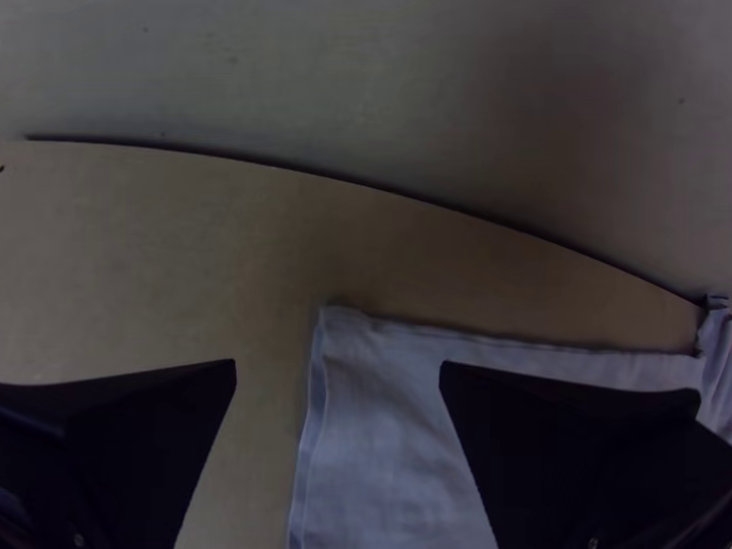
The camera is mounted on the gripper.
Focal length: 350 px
Camera-to-spot at <500, 230> range (mm)?
228

What's the camera's distance to the spot at <307, 371> (mm)?
164

Next: the spot at <637, 289> or the spot at <172, 109>, which is closer to the camera?
spot at <172, 109>

So how far away from us is the spot at <408, 261> in this picture (mm)?
199

Need depth of the spot at <272, 239> from the camera. I need it in mm.
182

